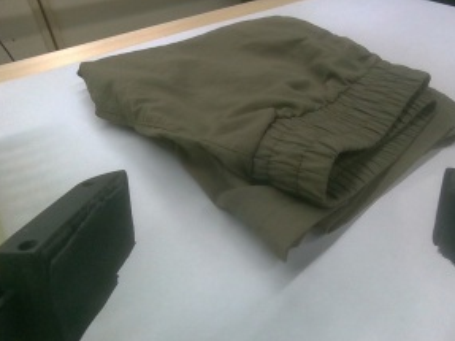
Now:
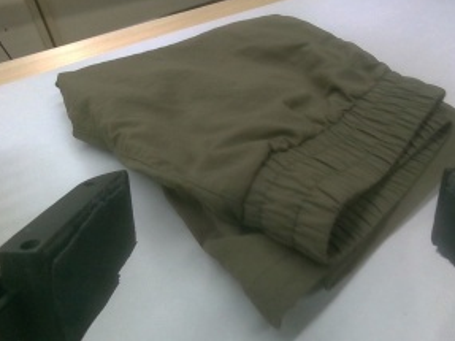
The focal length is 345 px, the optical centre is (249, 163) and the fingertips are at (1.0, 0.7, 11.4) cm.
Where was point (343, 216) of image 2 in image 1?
[339, 174]
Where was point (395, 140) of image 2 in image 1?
[385, 115]
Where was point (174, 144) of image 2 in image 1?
[190, 116]
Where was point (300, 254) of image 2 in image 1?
[303, 200]
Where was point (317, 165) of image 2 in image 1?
[317, 129]
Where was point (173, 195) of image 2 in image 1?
[188, 161]
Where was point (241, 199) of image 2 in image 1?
[252, 154]
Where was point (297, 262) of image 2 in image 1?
[300, 206]
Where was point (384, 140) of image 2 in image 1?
[376, 116]
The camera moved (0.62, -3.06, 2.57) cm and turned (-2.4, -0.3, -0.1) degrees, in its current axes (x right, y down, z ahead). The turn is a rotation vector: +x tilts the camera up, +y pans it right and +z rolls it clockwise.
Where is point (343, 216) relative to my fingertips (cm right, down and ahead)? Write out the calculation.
Same point in image 1: (339, 174)
Lens distortion: small
Corrected for the turn = (339, 174) rotated by (2.4, 0.3, 0.1) degrees = (341, 160)
Shift in y = 160 - 216 = -56 px
Pixels from centre = 160 - 163 = -3 px
Depth = (focal length · move down - pixels from centre · move ahead) / shift = (345 · (-3.06) - (-3) · 2.57) / (-56) = (-1055.7 - (-7.71)) / (-56) = -1047.99 / (-56) = 18.7 cm
Right of the camera = (x - centre x) · depth / focal length = (343 - 249) · 18.7 / 345 = 5.1 cm
Down from the camera = (y - centre y) · depth / focal length = (216 - 163) · 18.7 / 345 = 2.9 cm
Offset = (right, down, depth) - fingertips = (5.1, 2.9, 18.7) - (1.0, 0.7, 11.4) = (4.1, 2.2, 7.3) cm
If I closed now, would that point be between the fingertips? no
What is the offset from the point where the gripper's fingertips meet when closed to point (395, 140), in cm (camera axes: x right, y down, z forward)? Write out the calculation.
Same point in image 1: (385, 115)
Lens distortion: small
Corrected for the turn = (385, 115) rotated by (2.4, 0.3, 0.1) degrees = (388, 100)
Shift in y = 100 - 140 = -40 px
Pixels from centre = 100 - 163 = -63 px
Depth = (focal length · move down - pixels from centre · move ahead) / shift = (345 · (-3.06) - (-63) · 2.57) / (-40) = (-1055.7 - (-161.91)) / (-40) = -893.79 / (-40) = 22.3 cm
Right of the camera = (x - centre x) · depth / focal length = (395 - 249) · 22.3 / 345 = 9.4 cm
Down from the camera = (y - centre y) · depth / focal length = (140 - 163) · 22.3 / 345 = -1.5 cm
Offset = (right, down, depth) - fingertips = (9.4, -1.5, 22.3) - (1.0, 0.7, 11.4) = (8.4, -2.2, 10.9) cm
If I closed now, would that point be between the fingertips? no
